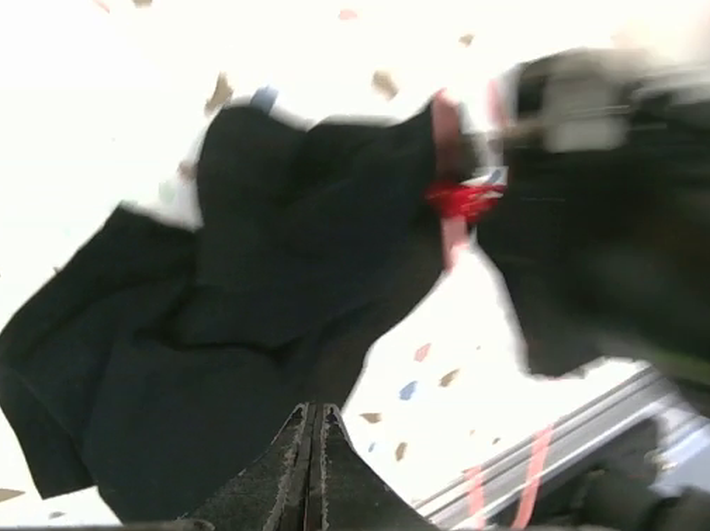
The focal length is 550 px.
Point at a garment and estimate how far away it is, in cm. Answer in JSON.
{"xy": [151, 370], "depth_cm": 26.0}
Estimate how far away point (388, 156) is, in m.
0.269
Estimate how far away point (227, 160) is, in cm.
25.9
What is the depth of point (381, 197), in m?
0.274
